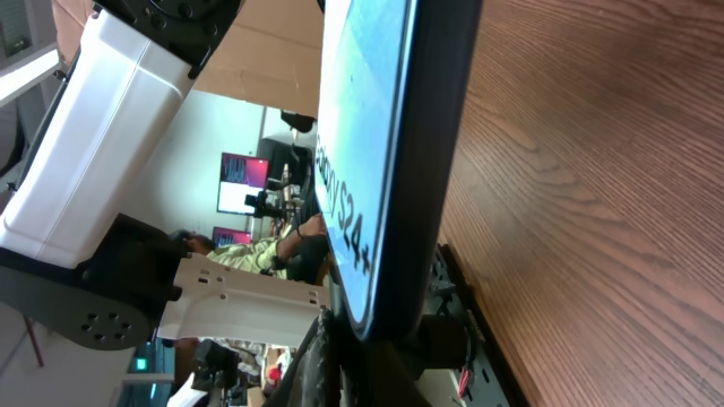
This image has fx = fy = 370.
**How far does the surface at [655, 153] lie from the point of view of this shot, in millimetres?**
290 millimetres, roughly.

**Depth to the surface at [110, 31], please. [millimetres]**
200 millimetres, roughly.

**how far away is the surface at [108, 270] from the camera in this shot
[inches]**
Somewhere near 11.0 inches.

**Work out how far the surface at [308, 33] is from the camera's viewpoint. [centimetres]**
Somewhere near 82.7 centimetres.

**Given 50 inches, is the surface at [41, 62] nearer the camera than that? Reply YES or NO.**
NO

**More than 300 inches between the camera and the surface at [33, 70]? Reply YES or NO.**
NO

